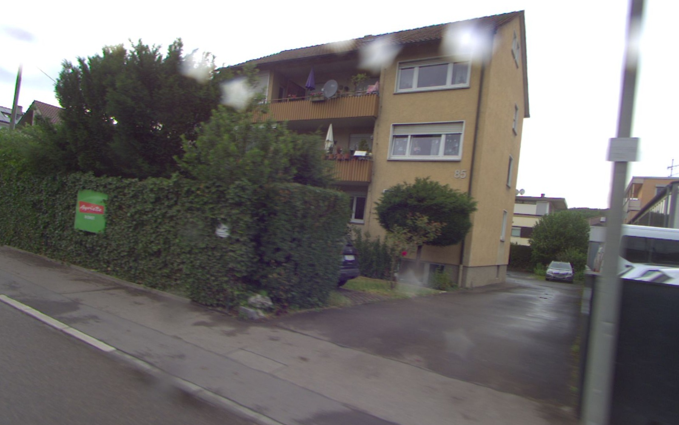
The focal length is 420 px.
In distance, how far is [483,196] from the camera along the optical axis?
17.3m

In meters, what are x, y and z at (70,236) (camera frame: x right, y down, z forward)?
(-5.78, 0.51, 8.79)

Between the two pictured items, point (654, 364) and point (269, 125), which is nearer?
point (654, 364)

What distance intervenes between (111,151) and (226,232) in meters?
4.20

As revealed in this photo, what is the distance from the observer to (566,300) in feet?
56.4

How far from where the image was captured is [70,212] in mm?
8915

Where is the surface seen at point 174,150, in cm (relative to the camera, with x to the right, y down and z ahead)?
(-330, -120, 831)

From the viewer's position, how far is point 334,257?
25.4ft

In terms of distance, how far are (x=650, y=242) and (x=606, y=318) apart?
10.0 metres

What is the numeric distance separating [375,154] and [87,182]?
12.2 m

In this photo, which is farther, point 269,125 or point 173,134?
point 173,134

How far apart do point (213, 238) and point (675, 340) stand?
5704 millimetres

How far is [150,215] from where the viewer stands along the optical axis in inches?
289

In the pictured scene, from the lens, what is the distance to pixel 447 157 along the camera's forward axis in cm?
1712

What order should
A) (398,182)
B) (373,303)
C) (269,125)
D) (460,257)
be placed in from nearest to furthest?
(269,125) < (373,303) < (460,257) < (398,182)

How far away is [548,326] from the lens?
362 inches

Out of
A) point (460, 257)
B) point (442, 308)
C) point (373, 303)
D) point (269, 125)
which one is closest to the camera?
point (269, 125)

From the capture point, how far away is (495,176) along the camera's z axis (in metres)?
18.9

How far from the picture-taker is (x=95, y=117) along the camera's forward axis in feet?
28.6

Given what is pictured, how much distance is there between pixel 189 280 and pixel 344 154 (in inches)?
520

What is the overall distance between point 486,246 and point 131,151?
49.3ft

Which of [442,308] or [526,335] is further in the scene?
[442,308]

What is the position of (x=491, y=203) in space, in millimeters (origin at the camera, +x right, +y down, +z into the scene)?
(6667, -364, 18799)
